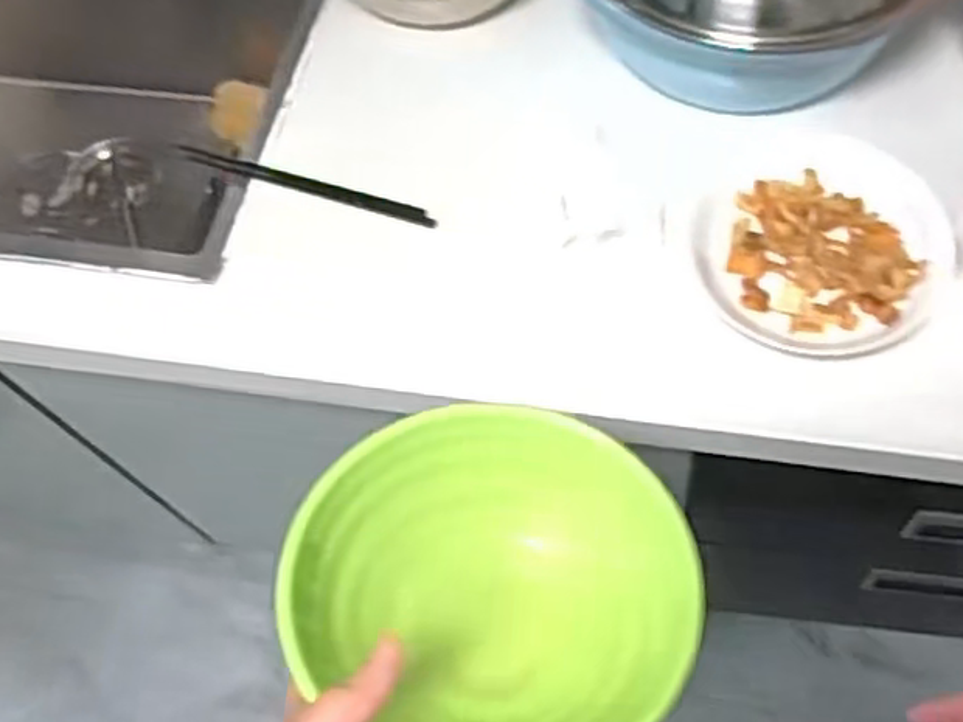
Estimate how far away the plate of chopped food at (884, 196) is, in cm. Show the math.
Edge pixels: (690, 246), (956, 246)
Actual size ≈ 21.4 cm
Size in pixels = 956 - 690 = 266 px
Focal length ≈ 970 px
Depth = focal length × actual size / size in pixels = 970 × 21.4 / 266 = 78.0 cm
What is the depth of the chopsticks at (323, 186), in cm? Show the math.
Edge pixels: (176, 147), (435, 221)
Actual size ≈ 23.3 cm
Size in pixels = √((435 - 176)² + (221 - 147)²) = 269 px
Depth = focal length × actual size / size in pixels = 970 × 23.3 / 269 = 84.0 cm
